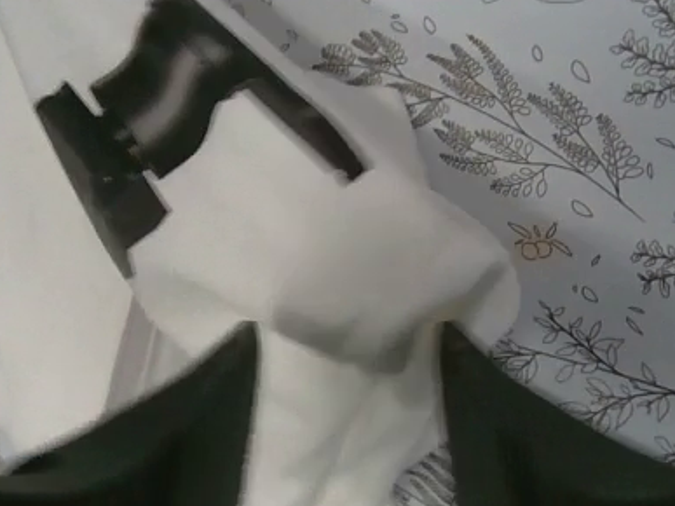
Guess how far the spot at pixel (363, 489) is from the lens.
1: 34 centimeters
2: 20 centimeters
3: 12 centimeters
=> 2
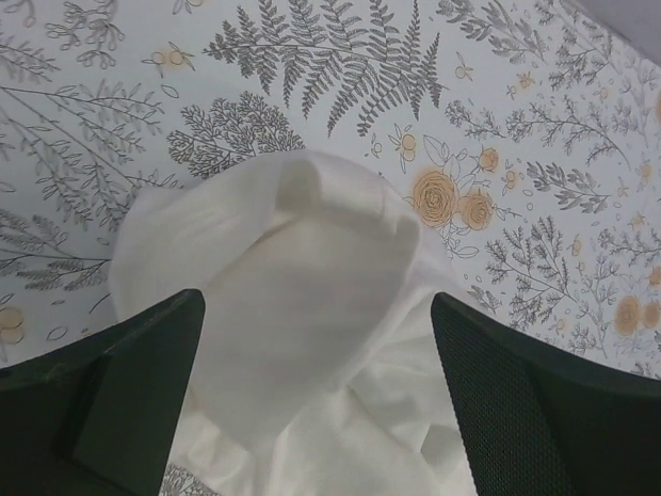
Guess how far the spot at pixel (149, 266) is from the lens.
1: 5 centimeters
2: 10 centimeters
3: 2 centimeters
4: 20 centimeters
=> 4
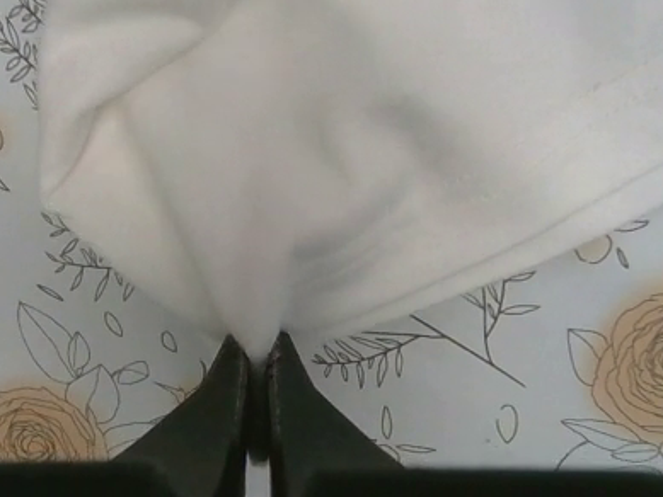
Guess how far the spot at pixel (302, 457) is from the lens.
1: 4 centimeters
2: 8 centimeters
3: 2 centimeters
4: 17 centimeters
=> 2
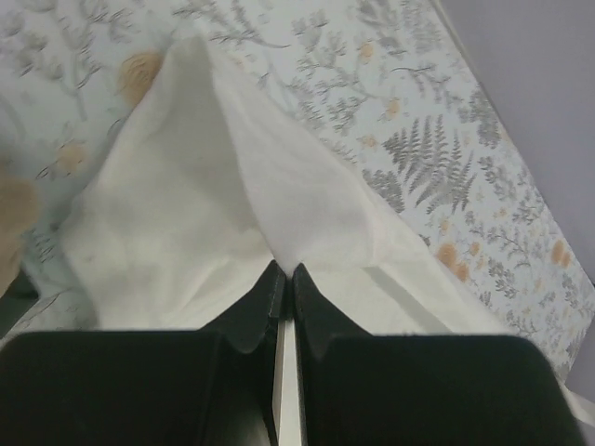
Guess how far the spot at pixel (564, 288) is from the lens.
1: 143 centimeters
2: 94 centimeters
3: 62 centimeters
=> 3
